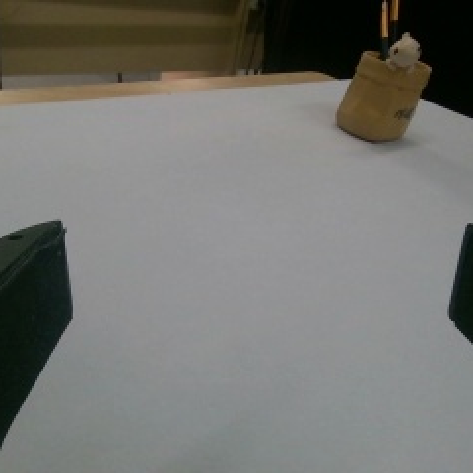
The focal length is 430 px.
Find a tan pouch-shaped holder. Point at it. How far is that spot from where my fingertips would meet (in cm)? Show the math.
Where the fingertips would meet: pixel (254, 244), depth ≈ 11.2 cm
Tan pouch-shaped holder: pixel (377, 105), depth ≈ 43.5 cm
Forward = object depth - fingertip depth = 43.5 - 11.2 = 32.3 cm
Right of the fingertips ≈ 15.4 cm
Down from the fingertips ≈ -13.6 cm
Straight-line distance = √(forward² + right² + down²) = √(32.3² + 15.4² + (-13.6)²) = 38.3 cm
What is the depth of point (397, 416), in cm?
18.1
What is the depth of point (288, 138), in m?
0.424
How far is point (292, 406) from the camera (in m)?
0.176
